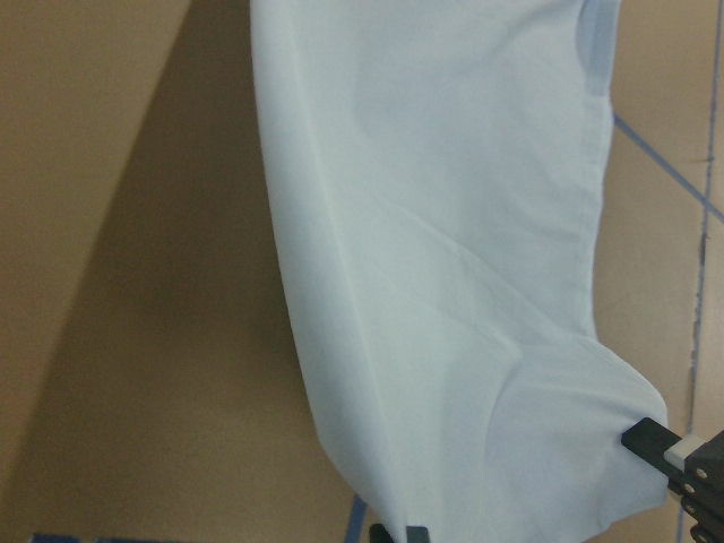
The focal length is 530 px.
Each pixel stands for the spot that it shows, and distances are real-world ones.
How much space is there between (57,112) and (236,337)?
5.49 inches

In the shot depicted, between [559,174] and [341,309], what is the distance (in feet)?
0.996

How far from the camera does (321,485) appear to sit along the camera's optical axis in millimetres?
307

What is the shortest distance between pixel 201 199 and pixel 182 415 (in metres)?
0.113

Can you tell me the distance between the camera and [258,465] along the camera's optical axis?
0.943 ft

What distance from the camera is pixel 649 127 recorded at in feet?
1.804

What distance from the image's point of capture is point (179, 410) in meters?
0.268

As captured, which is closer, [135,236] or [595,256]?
[135,236]

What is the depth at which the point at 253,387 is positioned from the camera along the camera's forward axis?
0.289 m

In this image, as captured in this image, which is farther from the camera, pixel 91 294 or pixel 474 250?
pixel 474 250

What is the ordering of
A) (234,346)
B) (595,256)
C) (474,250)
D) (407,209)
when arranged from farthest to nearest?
(595,256) > (474,250) > (407,209) > (234,346)

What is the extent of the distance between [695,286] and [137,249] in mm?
575

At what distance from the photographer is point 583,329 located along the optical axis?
419 mm

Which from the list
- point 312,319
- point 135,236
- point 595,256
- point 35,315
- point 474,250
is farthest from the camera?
point 595,256

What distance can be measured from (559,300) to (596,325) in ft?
0.220

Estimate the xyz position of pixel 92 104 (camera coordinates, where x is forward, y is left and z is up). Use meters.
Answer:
(0.255, 0.131, 0.083)

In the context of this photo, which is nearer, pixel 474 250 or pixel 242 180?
pixel 242 180

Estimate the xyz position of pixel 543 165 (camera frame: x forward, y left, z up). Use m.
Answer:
(0.423, -0.145, 0.088)

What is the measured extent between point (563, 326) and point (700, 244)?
304 millimetres

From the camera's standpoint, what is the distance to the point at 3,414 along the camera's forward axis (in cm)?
22.9

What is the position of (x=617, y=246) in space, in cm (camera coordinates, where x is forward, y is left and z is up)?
(49.5, -23.9, 2.7)

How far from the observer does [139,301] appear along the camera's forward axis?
0.856ft

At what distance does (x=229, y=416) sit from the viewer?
281 mm
